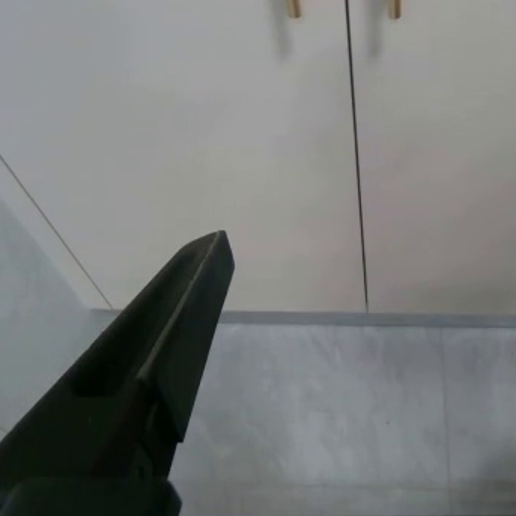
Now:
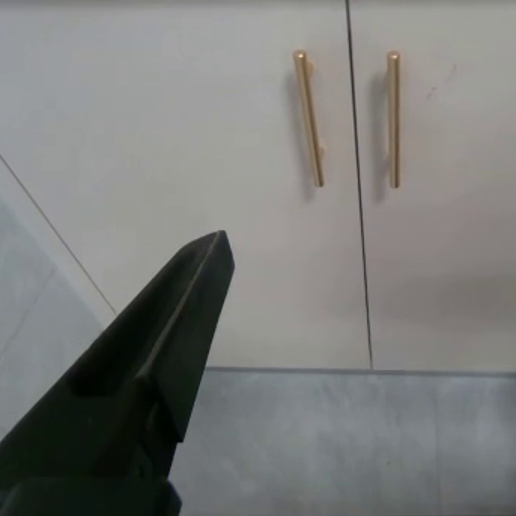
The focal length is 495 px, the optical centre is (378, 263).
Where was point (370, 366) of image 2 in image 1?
[366, 308]
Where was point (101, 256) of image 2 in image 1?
[30, 148]
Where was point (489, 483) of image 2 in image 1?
[507, 445]
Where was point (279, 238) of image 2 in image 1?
[248, 118]
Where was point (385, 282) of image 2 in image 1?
[382, 185]
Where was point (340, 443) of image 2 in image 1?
[331, 400]
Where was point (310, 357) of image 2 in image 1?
[295, 295]
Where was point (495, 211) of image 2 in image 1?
out of view
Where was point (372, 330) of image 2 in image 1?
[367, 256]
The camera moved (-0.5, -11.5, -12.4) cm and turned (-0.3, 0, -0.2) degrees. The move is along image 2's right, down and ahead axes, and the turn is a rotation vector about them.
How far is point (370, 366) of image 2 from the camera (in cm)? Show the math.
In image 1: (366, 308)
Lens distortion: small
Without the rotation = (366, 308) rotated by (0.3, 0, 0.2) degrees = (366, 305)
Parallax in y = 305 − 366 = -61 px
Pixels from centre = 305 − 263 = 42 px
Depth = (focal length × move down − pixels from centre × move ahead) / parallax = (495 × (-11.5) − 42 × (-12.4)) / (-61) = (-5692.5 − (-520.8)) / (-61) = -5171.7 / (-61) = 84.8 cm
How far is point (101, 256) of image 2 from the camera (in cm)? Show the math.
In image 1: (30, 148)
Lens distortion: small
Without the rotation = (30, 148) rotated by (0.3, 0, 0.2) degrees = (30, 144)
Parallax in y = 144 − 256 = -112 px
Pixels from centre = 144 − 263 = -119 px
Depth = (focal length × move down − pixels from centre × move ahead) / parallax = (495 × (-11.5) − (-119) × (-12.4)) / (-112) = (-5692.5 − 1475.6) / (-112) = -7168.1 / (-112) = 64.0 cm
